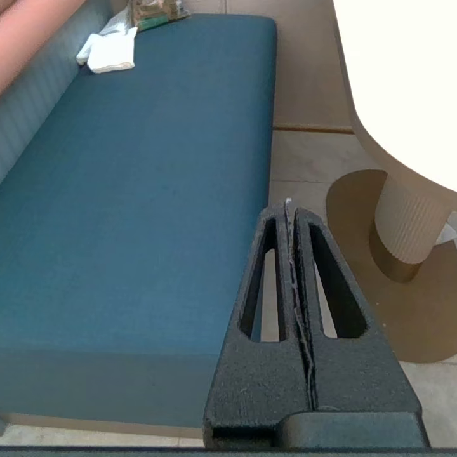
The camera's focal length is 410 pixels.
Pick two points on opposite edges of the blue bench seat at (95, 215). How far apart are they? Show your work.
Real span ≈ 108.4 cm
Edge pixels: (35, 424), (149, 31)
Apparent span = sqrt((149 - 35)^2 + (424 - 31)^2) = 409 px
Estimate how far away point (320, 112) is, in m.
1.63
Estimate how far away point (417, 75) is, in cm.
49.4
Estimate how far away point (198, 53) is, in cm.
115.4
